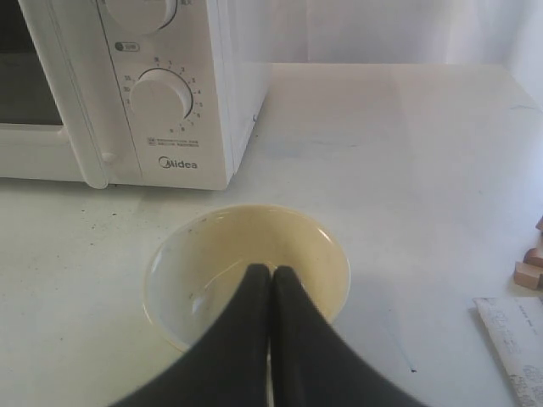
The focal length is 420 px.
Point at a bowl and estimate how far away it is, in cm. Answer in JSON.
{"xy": [204, 275], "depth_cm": 31.5}
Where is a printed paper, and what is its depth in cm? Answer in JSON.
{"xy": [512, 335], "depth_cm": 27.1}
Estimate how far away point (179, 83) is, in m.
0.324
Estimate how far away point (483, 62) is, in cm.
70.9
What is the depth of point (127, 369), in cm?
27.4
